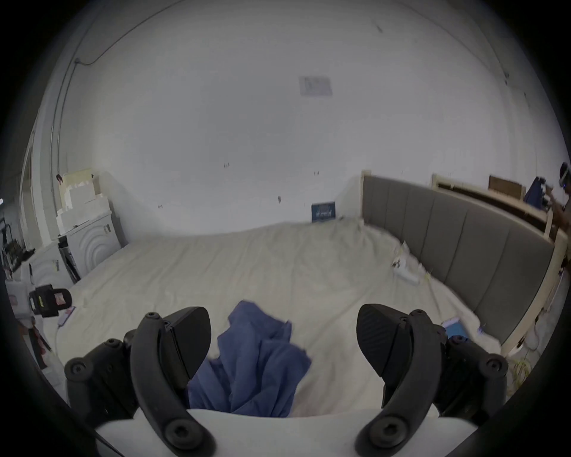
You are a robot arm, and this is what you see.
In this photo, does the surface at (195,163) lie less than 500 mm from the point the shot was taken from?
no
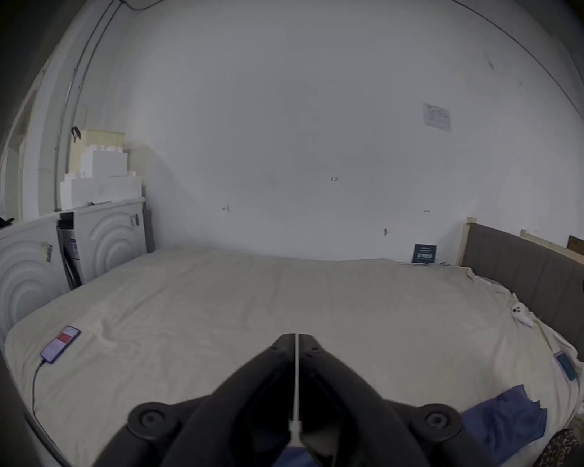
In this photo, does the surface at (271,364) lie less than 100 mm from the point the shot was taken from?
yes
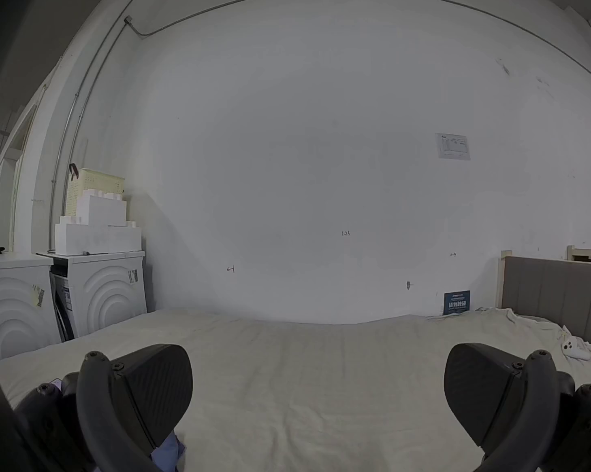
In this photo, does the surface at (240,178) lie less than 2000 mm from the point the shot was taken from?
yes
